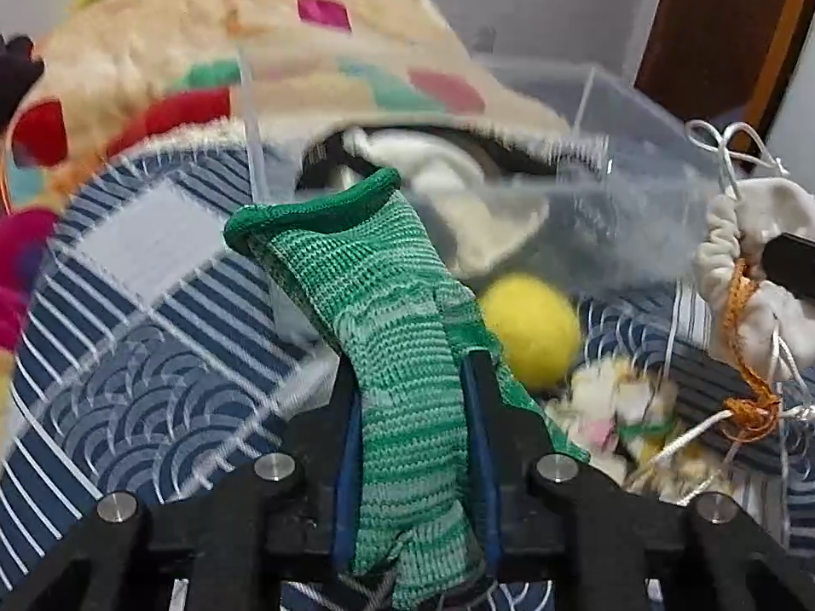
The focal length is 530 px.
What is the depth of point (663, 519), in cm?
6.6
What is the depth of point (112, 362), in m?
0.186
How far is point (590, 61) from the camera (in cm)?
222.5
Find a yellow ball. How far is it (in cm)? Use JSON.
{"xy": [528, 314], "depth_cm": 20.4}
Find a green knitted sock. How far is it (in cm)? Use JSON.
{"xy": [320, 241], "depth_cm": 13.1}
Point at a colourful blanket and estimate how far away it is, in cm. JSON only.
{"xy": [206, 33], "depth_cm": 65.0}
